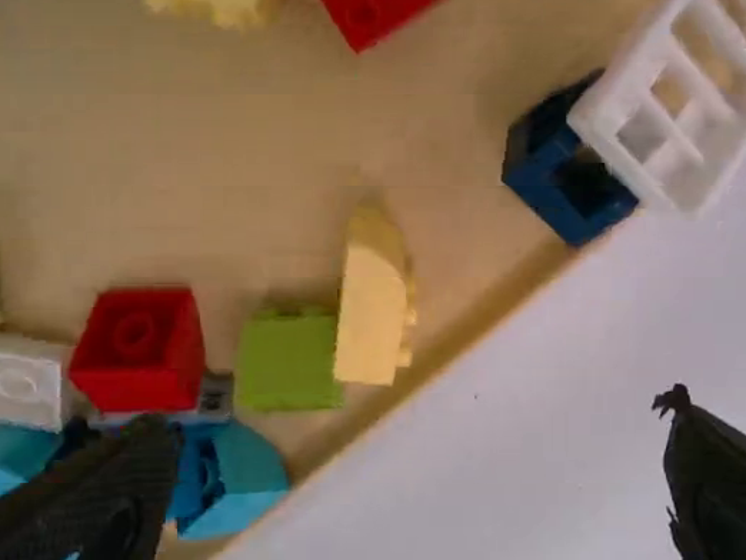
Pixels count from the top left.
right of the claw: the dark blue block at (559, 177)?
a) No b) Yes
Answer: b)
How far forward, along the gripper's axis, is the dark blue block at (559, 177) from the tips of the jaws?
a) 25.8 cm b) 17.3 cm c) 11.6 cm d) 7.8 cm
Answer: d)
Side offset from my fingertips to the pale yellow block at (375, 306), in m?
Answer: Left 0.013 m.
